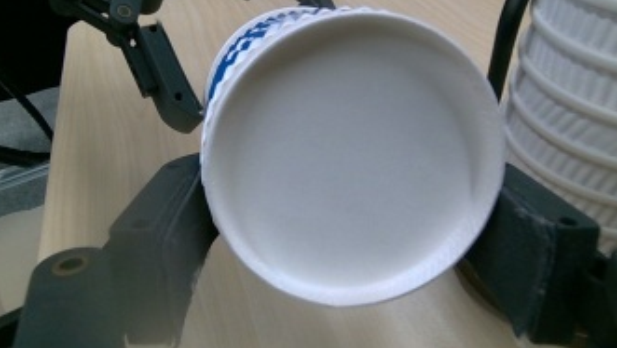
is the camera less than 7 cm away from point (616, 4)
Reply YES or NO.
NO.
Need depth of point (416, 103) from the camera. Answer in a sentence.
That's 7.4 cm.
Looking at this photo, what's the depth of point (450, 112)? Answer in a sentence.
Its depth is about 7.5 cm.
distance from point (450, 112) to point (204, 164)? Answer in a sentence.
That's roughly 4.6 cm.
